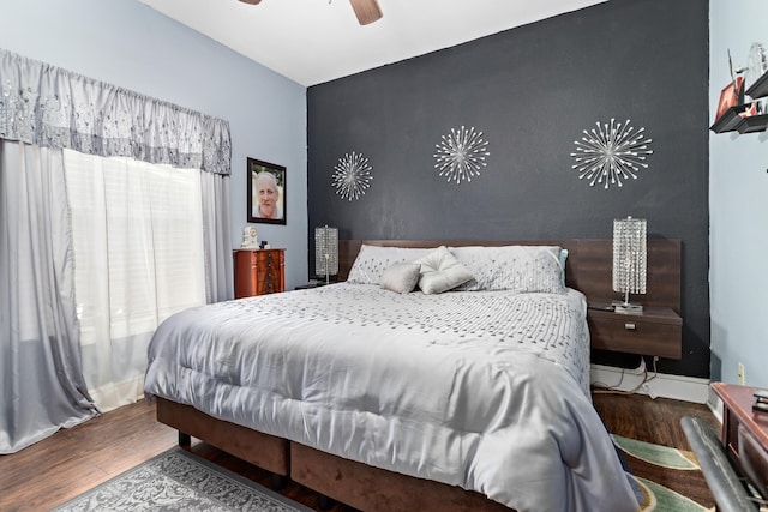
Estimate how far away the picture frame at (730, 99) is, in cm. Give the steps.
Edges: (742, 76), (714, 122)
True size: about 29.4 cm
Size in the image = sqrt((742 - 714)^2 + (122 - 76)^2) = 54 px
Focal length: about 360 px
Distance = focal length * true size / size in the image = 360 * 29.4 / 54 = 196.0 cm
